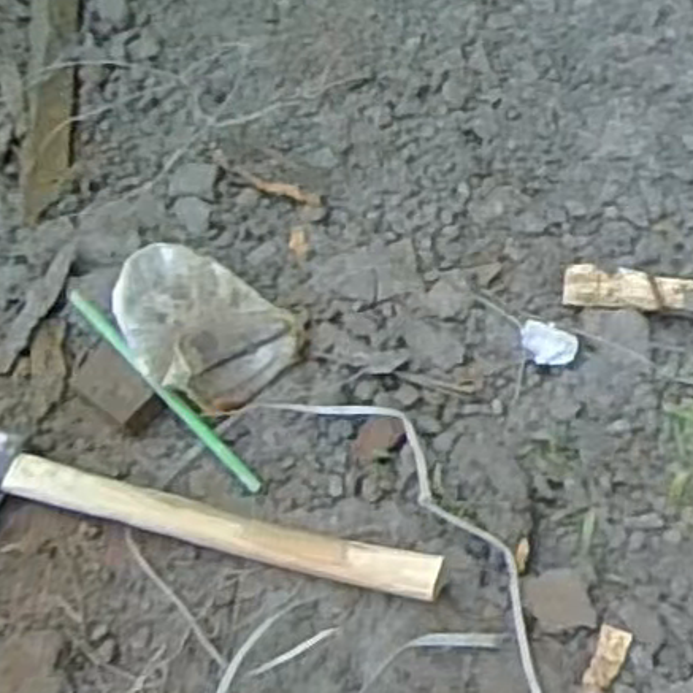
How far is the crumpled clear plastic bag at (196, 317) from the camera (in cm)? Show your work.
Edge pixels: (121, 266), (279, 376)
Real size ~ 14.0 cm
Size in the image = sqrt((279 - 121)**2 + (376 - 266)**2) = 193 px
Focal length ~ 1050 px
Depth = focal length * real size / size in the image = 1050 * 14.0 / 193 = 76.2 cm
